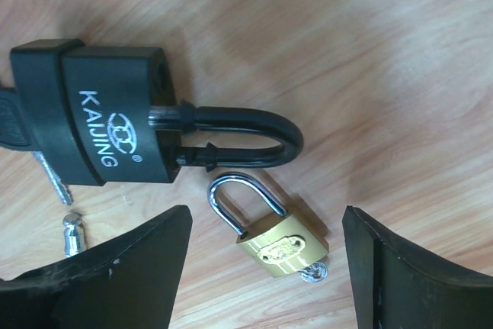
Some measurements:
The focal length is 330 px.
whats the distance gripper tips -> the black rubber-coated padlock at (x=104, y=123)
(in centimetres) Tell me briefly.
My estimate: 7.4 cm.
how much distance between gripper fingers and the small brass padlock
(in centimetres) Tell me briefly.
Estimated at 2.4 cm.
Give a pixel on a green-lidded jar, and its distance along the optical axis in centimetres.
This image doesn't seem to have a green-lidded jar in it.
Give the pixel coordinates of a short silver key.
(x=312, y=275)
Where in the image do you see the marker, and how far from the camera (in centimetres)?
No marker in view, so I can't say.
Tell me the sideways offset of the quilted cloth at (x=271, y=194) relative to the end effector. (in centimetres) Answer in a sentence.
This photo doesn't show any quilted cloth.
